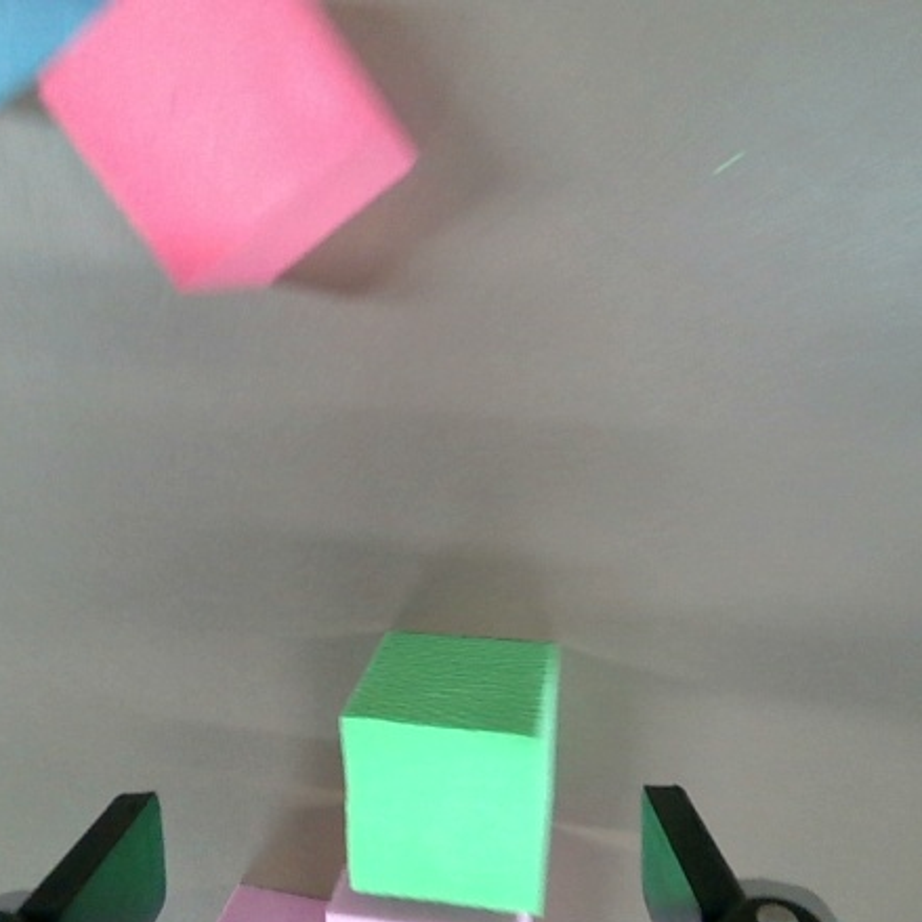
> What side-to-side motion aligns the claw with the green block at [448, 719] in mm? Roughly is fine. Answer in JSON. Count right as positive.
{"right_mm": 9}
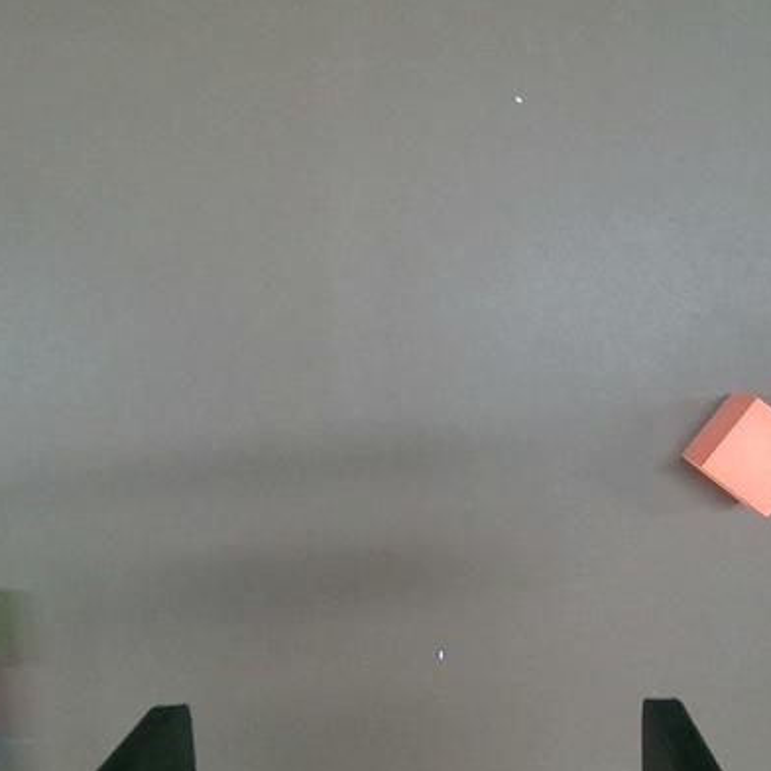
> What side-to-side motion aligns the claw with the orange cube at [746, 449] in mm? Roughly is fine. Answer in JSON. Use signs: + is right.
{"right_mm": 207}
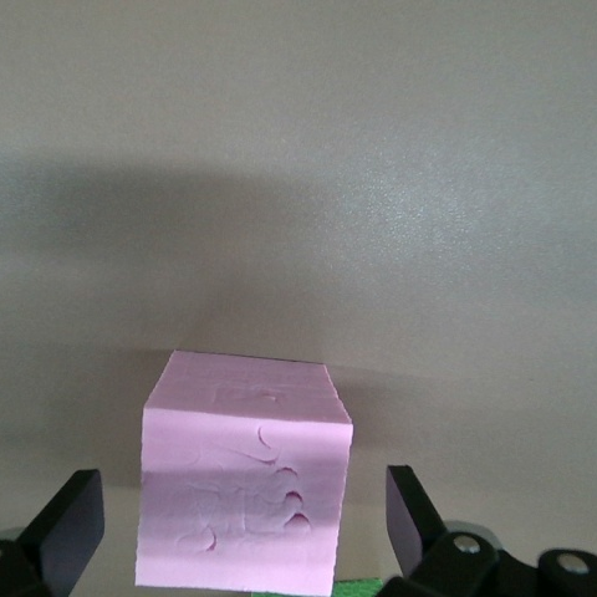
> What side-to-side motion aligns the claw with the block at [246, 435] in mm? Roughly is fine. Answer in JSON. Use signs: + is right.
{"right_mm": 2}
